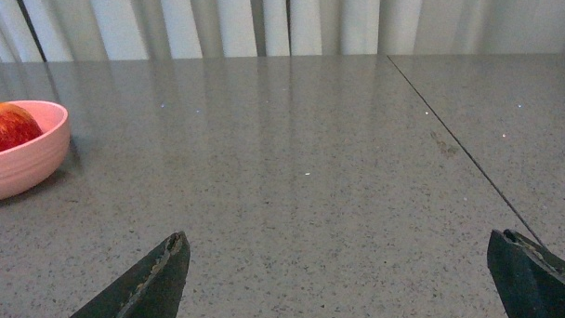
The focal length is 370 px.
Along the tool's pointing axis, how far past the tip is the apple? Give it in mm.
216
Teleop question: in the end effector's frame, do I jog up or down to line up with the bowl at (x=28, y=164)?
down
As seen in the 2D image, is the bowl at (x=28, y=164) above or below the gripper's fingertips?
above
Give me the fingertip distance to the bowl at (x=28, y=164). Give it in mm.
306
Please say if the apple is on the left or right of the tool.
left
